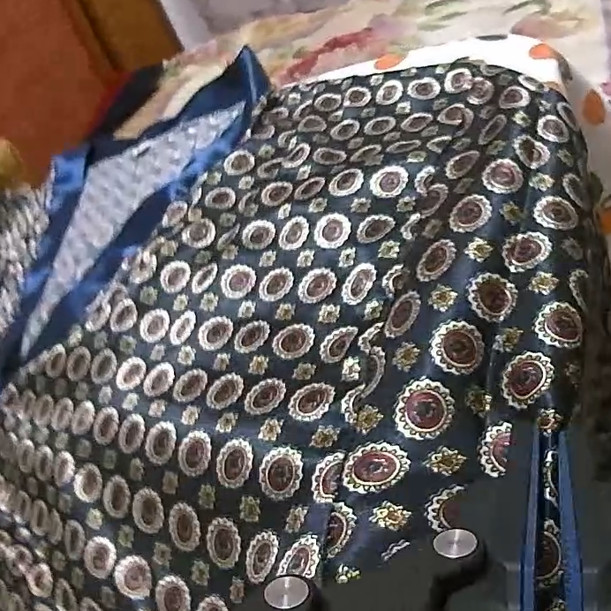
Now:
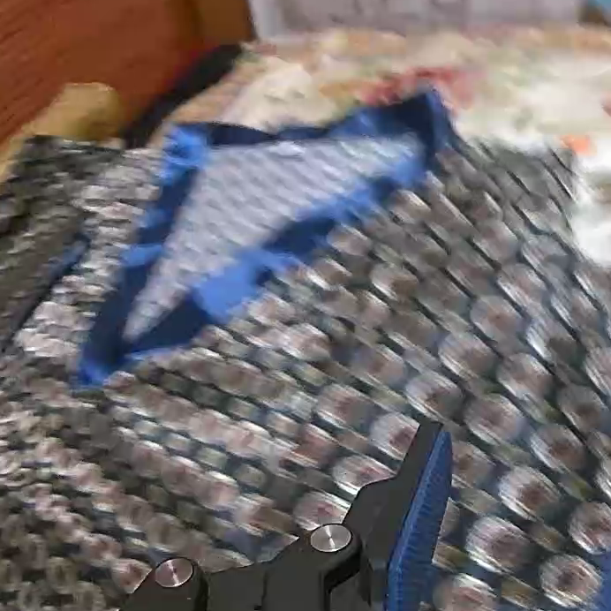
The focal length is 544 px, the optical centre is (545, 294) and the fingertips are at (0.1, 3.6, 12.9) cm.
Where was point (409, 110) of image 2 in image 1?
[236, 76]
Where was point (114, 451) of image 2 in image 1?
[8, 457]
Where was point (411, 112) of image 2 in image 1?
[237, 77]
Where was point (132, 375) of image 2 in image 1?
[14, 387]
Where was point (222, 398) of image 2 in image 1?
[70, 386]
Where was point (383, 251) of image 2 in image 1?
[200, 215]
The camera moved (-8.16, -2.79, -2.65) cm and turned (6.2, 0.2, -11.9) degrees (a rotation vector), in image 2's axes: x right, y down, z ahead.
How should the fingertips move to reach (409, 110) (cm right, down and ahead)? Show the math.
Match in image 1: (236, 76)
Lens distortion: too large to triangulate
Depth by eye ≈ 32.5 cm
Right of the camera ≈ -8.7 cm
Down from the camera ≈ -11.8 cm
From the fingertips = (right, down, depth) − fingertips = (-8.7, -11.8, 32.5) − (0.1, 3.6, 12.9) = (-8.8, -15.4, 19.6) cm
Between the fingers? no
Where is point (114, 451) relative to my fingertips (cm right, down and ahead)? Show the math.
Match in image 1: (8, 457)
Lens distortion: too large to triangulate
Depth by eye ≈ 16.6 cm
Right of the camera ≈ -18.0 cm
Down from the camera ≈ 6.5 cm
From the fingertips = (right, down, depth) − fingertips = (-18.0, 6.5, 16.6) − (0.1, 3.6, 12.9) = (-18.1, 2.9, 3.7) cm
Between the fingers? no
